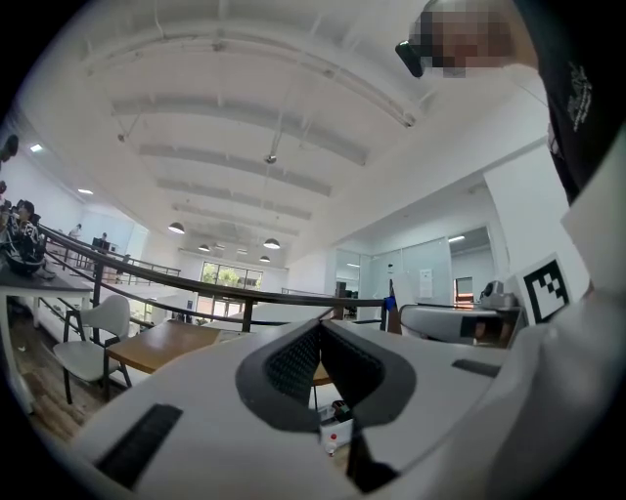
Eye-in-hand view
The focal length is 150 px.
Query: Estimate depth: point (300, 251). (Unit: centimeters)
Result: 575.4 cm, roughly.
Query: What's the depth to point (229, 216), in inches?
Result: That's 211.5 in.
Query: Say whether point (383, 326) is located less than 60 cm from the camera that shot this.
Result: no
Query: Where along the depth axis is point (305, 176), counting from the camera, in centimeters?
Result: 354.4 cm, roughly.
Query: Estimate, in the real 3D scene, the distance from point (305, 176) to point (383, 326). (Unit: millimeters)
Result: Best guess: 3593 mm.
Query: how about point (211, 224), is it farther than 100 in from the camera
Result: yes
